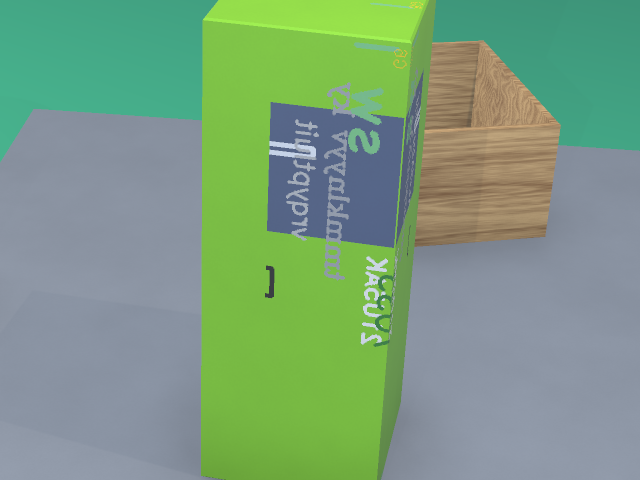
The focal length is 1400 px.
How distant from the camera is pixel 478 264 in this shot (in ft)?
2.43

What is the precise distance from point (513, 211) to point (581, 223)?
0.168 ft

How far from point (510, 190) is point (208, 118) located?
29.1cm

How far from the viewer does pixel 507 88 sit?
80.0cm

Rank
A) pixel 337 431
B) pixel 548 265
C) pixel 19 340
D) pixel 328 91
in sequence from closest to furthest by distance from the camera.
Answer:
pixel 328 91
pixel 337 431
pixel 19 340
pixel 548 265

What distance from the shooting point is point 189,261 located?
73.0 centimetres

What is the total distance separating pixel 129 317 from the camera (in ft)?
2.23

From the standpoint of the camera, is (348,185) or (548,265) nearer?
(348,185)

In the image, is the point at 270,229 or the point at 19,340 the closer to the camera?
the point at 270,229

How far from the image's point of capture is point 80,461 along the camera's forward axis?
58.1 centimetres

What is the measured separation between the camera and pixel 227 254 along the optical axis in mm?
522

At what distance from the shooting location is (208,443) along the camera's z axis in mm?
566

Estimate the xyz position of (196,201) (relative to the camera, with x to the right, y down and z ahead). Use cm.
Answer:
(-6.9, -2.2, 78.9)

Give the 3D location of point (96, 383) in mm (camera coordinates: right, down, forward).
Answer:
(-100, 64, 630)

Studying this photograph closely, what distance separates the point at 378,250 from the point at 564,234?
0.29m

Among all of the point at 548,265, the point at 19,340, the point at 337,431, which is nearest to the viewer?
the point at 337,431

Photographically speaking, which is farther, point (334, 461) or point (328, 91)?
point (334, 461)

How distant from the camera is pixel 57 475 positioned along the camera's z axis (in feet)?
1.88

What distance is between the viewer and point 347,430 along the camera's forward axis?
550 mm

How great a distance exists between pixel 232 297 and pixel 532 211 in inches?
10.86

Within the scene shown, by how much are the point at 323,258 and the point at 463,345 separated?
17.5 centimetres

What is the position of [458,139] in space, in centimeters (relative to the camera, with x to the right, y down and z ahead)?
(7.2, -5.2, 72.8)

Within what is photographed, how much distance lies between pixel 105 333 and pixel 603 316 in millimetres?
246
